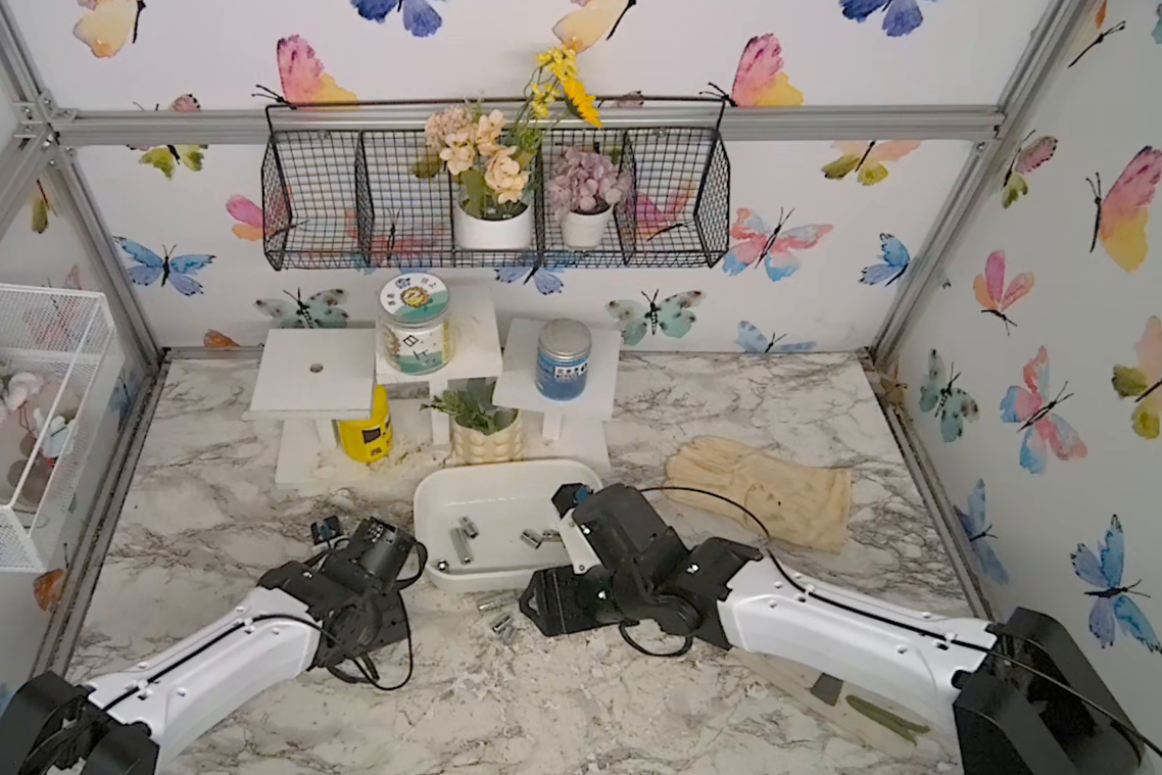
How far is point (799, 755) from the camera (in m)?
0.850
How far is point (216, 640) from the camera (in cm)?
53.8
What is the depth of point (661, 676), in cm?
90.5
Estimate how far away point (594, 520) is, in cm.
68.2
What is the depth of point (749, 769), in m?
0.840
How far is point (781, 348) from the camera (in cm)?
125.4
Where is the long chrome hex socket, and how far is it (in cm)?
(464, 534), 100.9 cm
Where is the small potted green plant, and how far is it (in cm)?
(481, 433), 100.3 cm
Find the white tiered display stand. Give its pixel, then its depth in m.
(309, 380), 0.991 m
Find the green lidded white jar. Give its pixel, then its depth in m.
(415, 306), 0.841 m
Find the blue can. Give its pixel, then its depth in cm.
(562, 351), 90.6 cm
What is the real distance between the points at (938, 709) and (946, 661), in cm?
3.0
